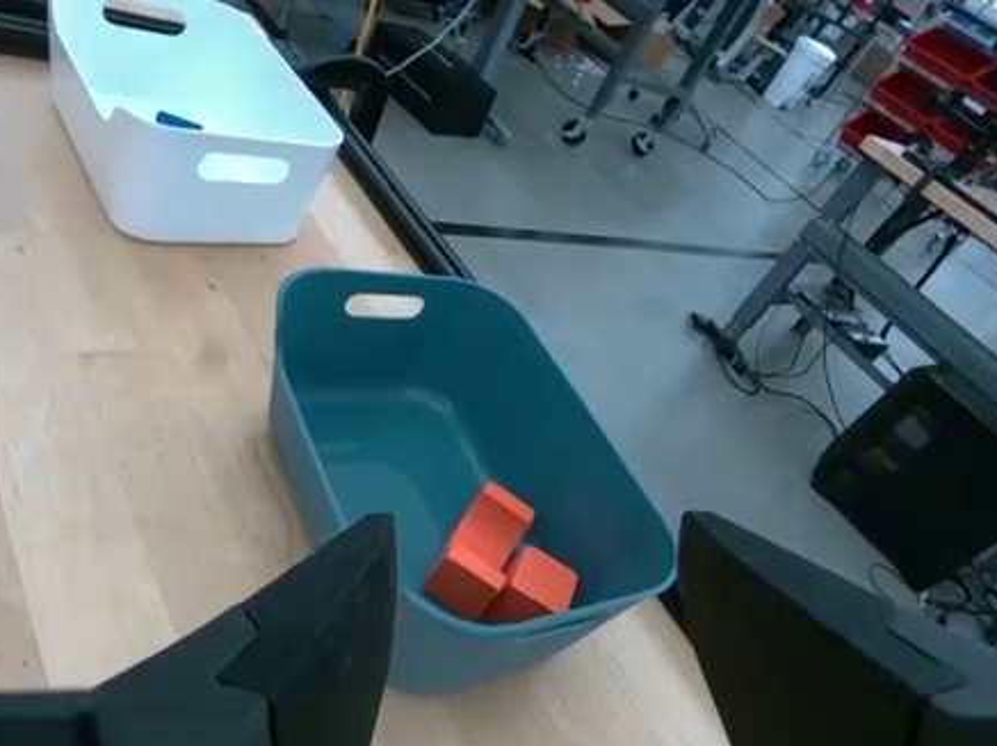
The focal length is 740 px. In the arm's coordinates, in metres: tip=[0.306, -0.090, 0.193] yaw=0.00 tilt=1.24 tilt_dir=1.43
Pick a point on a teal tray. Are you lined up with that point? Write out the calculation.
Teal tray: at (414, 434)
Going straight down, the gripper lands: below the picture
Offset right in the picture ≈ 0.041 m
Offset up in the picture ≈ 0.242 m
Picture right, in the arm's axes = (cos(yaw), sin(yaw)) = (cos(0.00), sin(0.00)) = (1.000, 0.000)
Picture up, in the arm's axes = (-sin(yaw), cos(yaw)) = (0.000, 1.000)
Move = offset right * picture right + offset up * picture up = 0.041 * (1.000, 0.000) + 0.242 * (0.000, 1.000) = (0.041, 0.242) m
Target = tip + move = (0.306, -0.090) + (0.041, 0.242) = (0.347, 0.152) m
Length of the move = sqrt(0.041^2 + 0.242^2) = 0.245 m
Lined up (within 0.02 m)? 0.245 >= 0.02, so no
